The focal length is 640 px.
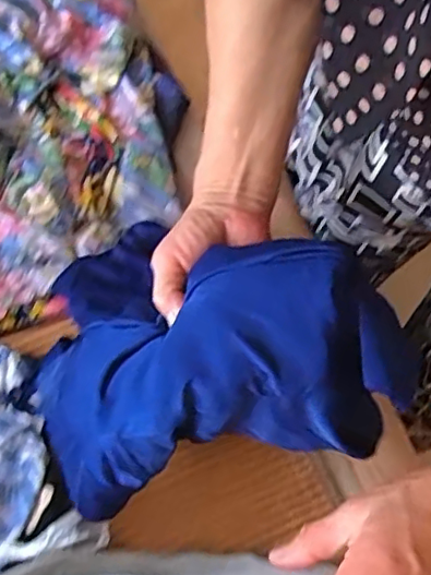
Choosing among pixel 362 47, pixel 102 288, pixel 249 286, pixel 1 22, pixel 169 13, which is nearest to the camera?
pixel 362 47

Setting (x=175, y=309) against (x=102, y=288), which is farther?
(x=102, y=288)

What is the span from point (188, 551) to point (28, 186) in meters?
0.348

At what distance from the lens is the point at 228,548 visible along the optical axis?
0.507 m

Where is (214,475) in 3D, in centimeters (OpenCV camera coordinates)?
(-0.1, 15.8, 52.1)

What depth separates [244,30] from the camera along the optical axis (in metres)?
0.398

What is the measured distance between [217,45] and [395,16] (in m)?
0.169

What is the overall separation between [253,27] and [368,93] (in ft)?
0.484

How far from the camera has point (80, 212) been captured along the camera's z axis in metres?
0.586

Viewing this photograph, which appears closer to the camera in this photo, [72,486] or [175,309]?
[175,309]

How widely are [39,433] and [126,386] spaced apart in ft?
0.571

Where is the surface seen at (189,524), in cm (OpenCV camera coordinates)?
(-2.2, 19.6, 50.7)

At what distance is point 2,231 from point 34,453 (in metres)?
0.200

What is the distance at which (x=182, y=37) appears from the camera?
71.6 cm

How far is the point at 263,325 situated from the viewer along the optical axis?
0.353 meters

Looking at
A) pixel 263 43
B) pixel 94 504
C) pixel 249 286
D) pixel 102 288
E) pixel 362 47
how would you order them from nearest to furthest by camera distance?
pixel 362 47 < pixel 249 286 < pixel 263 43 < pixel 94 504 < pixel 102 288

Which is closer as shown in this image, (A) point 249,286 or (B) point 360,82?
(B) point 360,82

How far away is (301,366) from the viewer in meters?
0.358

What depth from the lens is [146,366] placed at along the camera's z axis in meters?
0.378

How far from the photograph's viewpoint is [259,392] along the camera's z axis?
367 mm

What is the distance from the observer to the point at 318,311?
1.141 feet

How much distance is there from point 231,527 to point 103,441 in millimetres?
173

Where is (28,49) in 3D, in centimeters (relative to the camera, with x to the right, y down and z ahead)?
(-17.2, -21.5, 61.2)
